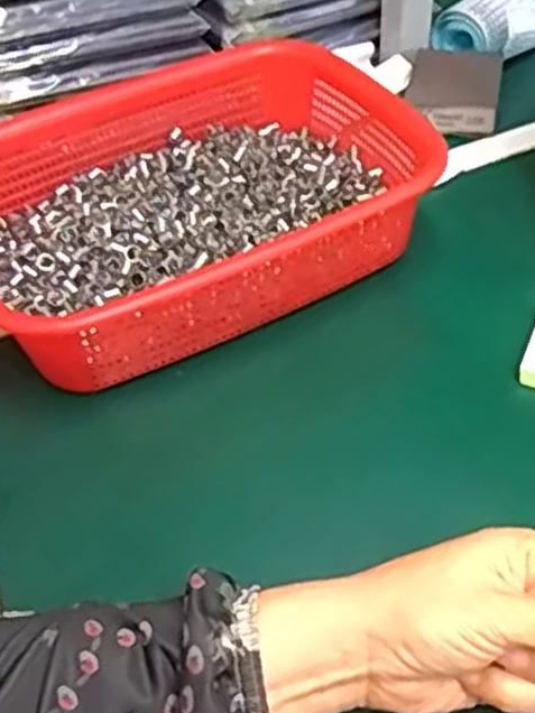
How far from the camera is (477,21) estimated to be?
715 millimetres

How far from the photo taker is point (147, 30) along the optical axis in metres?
0.66

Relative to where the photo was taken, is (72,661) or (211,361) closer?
(72,661)

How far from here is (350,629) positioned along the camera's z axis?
0.31 metres

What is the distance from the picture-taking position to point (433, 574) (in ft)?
1.01

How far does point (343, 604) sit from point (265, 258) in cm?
21.1

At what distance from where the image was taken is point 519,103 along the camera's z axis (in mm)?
760

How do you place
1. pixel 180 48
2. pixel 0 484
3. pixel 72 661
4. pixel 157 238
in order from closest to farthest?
1. pixel 72 661
2. pixel 0 484
3. pixel 157 238
4. pixel 180 48

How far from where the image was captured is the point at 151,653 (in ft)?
1.02

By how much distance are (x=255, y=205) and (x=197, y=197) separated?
0.120ft

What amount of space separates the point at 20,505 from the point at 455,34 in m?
0.54

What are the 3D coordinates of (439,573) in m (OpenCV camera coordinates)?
(0.063, 0.079, 0.309)

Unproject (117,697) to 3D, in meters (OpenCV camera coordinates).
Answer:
(-0.054, 0.123, 0.305)

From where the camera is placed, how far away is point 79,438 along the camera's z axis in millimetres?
462

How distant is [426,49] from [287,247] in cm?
34.6

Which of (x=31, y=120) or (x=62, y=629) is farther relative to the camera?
(x=31, y=120)

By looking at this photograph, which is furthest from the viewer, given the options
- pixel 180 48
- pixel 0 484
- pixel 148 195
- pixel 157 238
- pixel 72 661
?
pixel 180 48

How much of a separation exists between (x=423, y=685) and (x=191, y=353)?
0.24 m

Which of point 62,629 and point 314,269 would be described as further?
point 314,269

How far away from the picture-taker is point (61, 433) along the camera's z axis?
1.531 ft

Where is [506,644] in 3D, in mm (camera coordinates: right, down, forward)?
(84, 101, 296)

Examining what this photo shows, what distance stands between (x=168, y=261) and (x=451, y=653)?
0.28 m

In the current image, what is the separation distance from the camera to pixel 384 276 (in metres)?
0.54
